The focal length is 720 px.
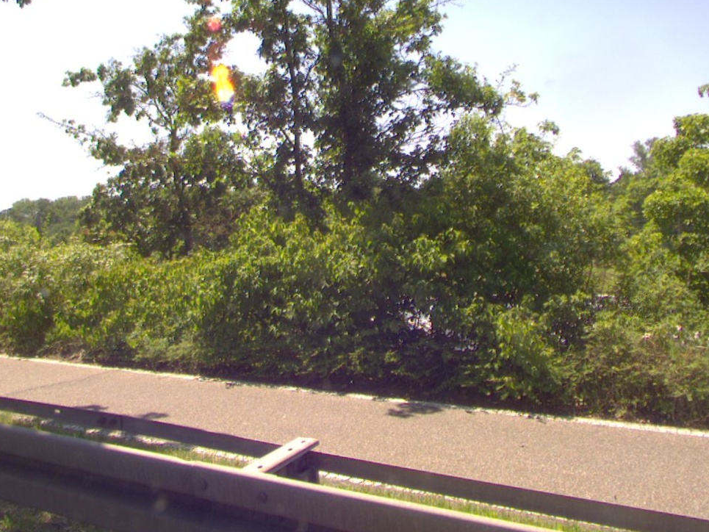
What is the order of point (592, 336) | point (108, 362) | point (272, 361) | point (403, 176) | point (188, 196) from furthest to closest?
point (188, 196) > point (403, 176) > point (108, 362) > point (272, 361) > point (592, 336)

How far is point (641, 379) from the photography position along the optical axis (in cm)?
553

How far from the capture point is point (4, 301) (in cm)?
911

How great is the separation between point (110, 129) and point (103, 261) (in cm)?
772

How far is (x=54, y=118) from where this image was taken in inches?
614

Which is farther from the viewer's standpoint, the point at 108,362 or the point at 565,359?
the point at 108,362

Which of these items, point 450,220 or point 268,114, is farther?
point 268,114

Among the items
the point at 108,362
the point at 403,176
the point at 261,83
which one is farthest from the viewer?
the point at 403,176

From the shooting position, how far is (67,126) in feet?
52.0

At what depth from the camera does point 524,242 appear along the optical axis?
22.4 feet

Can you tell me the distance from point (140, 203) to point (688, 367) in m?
11.8

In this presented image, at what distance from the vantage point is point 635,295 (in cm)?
728

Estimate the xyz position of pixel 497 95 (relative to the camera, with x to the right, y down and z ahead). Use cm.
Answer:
(164, -192, 864)

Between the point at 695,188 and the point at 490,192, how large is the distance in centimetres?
185

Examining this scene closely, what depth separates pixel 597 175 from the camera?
306 inches

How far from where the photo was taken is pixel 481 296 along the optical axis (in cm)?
643

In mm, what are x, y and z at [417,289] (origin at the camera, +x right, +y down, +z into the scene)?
(524, 189, 6285)

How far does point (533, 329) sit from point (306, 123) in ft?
12.9

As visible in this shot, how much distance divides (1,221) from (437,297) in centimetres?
876

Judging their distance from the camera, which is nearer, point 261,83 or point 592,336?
point 592,336

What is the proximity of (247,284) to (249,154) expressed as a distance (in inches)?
146

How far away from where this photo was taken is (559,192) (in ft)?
21.9

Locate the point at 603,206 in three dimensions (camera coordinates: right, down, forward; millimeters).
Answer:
(2163, -509, 6650)
